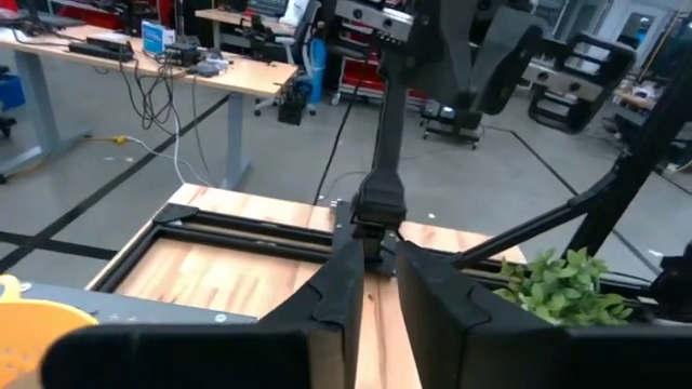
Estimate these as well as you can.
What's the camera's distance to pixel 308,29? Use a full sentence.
Pixel 308,29 is at a depth of 3.33m.
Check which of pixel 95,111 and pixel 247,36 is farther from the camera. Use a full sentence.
Between pixel 95,111 and pixel 247,36, the greater distance from the camera belongs to pixel 95,111.
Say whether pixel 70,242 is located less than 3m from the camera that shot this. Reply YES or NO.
YES
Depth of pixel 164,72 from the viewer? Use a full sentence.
The photo places pixel 164,72 at a depth of 1.67m.
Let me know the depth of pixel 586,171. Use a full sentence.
From the look of it, pixel 586,171 is 3.97m from the camera.
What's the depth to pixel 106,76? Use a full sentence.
The camera sees pixel 106,76 at a depth of 3.62m.
